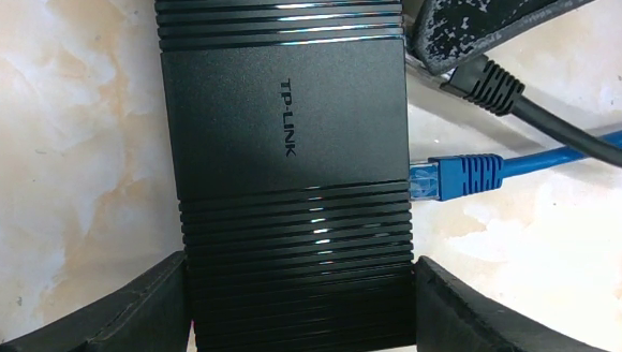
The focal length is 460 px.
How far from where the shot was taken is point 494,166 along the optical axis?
14.7 cm

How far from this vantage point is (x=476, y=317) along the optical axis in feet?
0.302

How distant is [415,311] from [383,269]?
0.056ft

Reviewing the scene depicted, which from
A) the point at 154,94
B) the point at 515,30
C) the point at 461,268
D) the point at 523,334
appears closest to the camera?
the point at 523,334

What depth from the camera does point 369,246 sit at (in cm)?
13.1

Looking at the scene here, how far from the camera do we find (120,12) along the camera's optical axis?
140mm

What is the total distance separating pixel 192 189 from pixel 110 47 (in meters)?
0.054

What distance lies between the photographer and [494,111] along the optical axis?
0.152m

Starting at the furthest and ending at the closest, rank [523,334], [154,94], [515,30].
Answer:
1. [154,94]
2. [515,30]
3. [523,334]

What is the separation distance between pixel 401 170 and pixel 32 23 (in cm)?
11.6

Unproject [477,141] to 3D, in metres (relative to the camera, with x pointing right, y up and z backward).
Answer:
(0.058, 0.012, -0.163)

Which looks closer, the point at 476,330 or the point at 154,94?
the point at 476,330

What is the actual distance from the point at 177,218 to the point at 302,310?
51mm

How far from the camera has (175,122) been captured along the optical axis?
0.396 feet

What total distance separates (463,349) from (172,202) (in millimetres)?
97

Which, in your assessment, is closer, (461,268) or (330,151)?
(330,151)

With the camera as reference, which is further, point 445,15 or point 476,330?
point 445,15

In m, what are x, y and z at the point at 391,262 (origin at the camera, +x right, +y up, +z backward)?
(0.023, -0.025, -0.133)

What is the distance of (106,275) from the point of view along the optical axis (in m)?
0.147

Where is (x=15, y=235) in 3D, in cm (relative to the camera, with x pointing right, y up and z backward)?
(-9.3, -1.9, -14.1)

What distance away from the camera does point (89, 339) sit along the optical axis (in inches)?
3.10

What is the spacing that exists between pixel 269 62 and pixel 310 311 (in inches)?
2.72

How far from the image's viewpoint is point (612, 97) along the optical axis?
169mm
